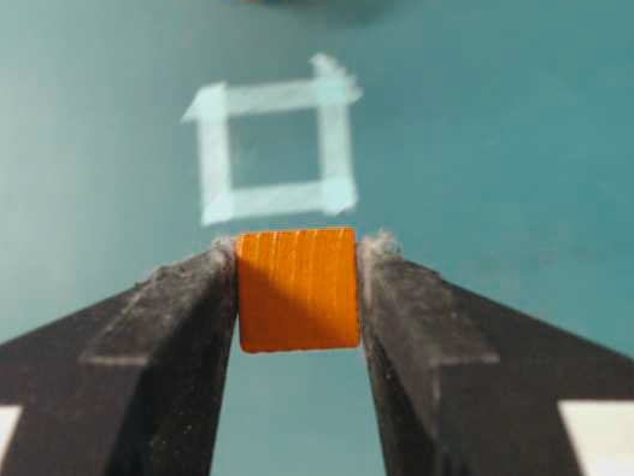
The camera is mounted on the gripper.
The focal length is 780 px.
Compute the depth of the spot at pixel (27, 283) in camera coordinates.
13.3 inches
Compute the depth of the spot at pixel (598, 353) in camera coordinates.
3.7 inches
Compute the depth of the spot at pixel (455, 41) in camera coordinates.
13.7 inches
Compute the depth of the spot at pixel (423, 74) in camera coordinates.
13.6 inches
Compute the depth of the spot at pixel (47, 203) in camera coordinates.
13.5 inches
